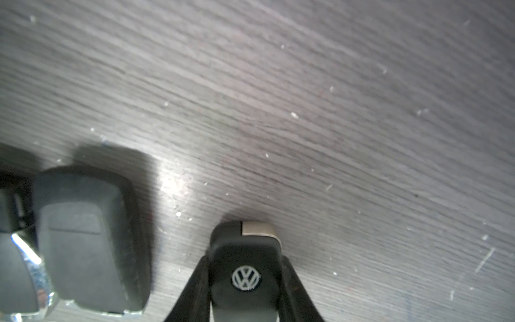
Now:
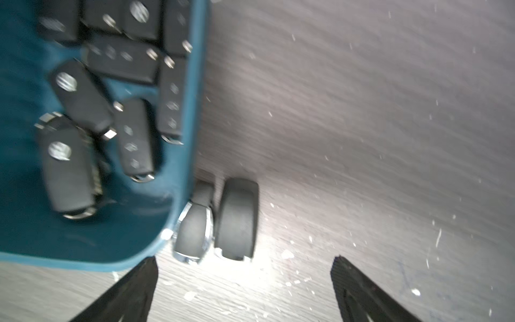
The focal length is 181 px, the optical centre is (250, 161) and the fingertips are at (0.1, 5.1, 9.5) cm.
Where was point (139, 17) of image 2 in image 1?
out of view
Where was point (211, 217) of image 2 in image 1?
[29, 245]
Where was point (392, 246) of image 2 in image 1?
[400, 273]
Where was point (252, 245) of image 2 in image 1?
[129, 284]
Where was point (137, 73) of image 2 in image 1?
out of view
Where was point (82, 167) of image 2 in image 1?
out of view
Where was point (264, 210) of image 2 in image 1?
[165, 222]
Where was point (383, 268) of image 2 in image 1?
[377, 303]
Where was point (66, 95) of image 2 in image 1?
out of view
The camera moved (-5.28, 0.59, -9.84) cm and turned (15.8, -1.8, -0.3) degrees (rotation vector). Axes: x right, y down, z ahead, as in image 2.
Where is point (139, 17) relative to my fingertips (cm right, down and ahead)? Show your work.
Match in image 1: out of view, so can't triangulate
Depth by eye ~ 14.7 cm
Right of the camera ~ -9.1 cm
Down from the camera ~ -11.0 cm
Offset = (right, down, depth) - fingertips = (-9.1, -11.0, 14.7) - (0.1, 5.1, 9.5) = (-9.2, -16.1, 5.2) cm
If I closed now, would that point be between the fingertips? no
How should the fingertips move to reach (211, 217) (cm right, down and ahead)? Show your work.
Match in image 1: (29, 245)
Lens distortion: small
With the camera's turn undone = (29, 245) rotated by (-15.8, 1.8, 0.3) degrees = (3, 310)
Parallax in x = 3 - 211 = -208 px
Pixels from centre = 3 - 250 = -247 px
Depth = (focal length * move right - pixels from centre * move ahead) / parallax = (181 * (-5.28) - (-247) * (-9.84)) / (-208) = (-955.68 - 2430.48) / (-208) = -3386.16 / (-208) = 16.3 cm
Right of the camera ~ -3.6 cm
Down from the camera ~ 4.7 cm
Offset = (right, down, depth) - fingertips = (-3.6, 4.7, 16.3) - (0.1, 5.1, 9.5) = (-3.7, -0.4, 6.8) cm
If I closed now, would that point be between the fingertips? no
